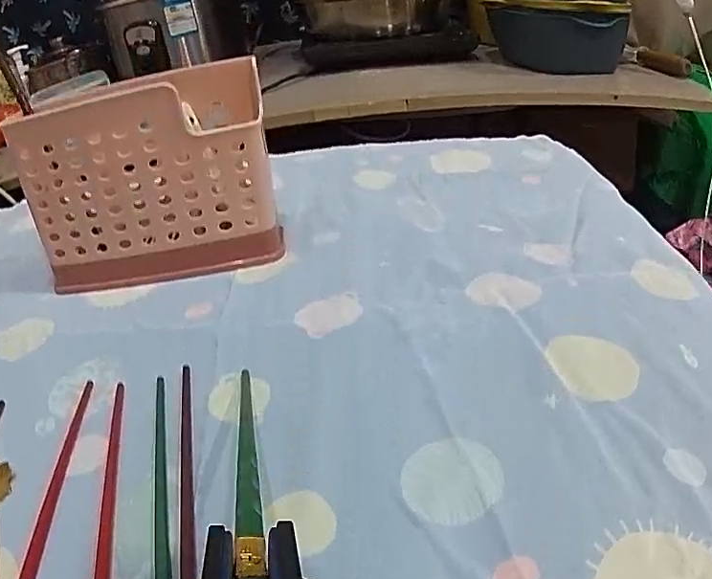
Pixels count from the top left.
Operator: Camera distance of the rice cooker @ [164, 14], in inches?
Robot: 35.1
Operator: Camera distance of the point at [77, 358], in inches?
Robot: 13.7
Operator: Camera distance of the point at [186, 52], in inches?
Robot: 36.8
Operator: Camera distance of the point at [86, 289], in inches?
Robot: 16.6
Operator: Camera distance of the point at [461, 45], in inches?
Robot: 34.3
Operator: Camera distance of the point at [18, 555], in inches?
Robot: 8.7
